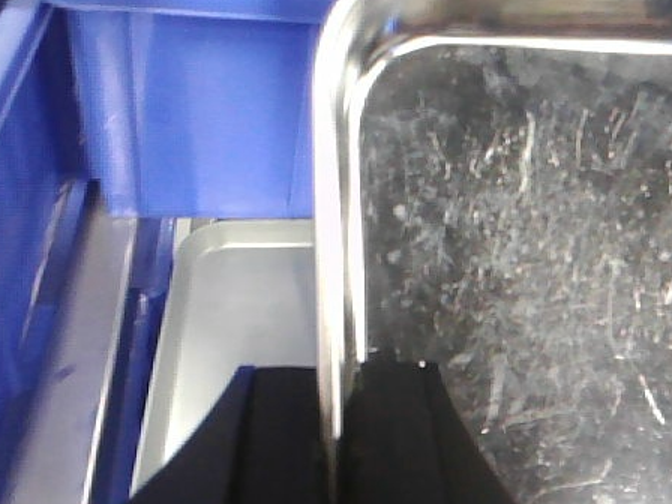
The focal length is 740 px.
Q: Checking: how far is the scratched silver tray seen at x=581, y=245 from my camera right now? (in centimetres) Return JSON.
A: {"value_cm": 17.9}
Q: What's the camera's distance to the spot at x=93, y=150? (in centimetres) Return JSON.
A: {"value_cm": 41.6}
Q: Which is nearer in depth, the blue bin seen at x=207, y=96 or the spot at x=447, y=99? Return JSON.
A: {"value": "spot at x=447, y=99"}
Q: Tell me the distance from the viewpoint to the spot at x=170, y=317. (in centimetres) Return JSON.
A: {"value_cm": 48.0}
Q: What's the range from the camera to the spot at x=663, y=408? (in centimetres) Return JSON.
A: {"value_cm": 18.4}
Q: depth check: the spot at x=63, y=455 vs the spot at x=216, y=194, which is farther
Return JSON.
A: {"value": "spot at x=216, y=194"}
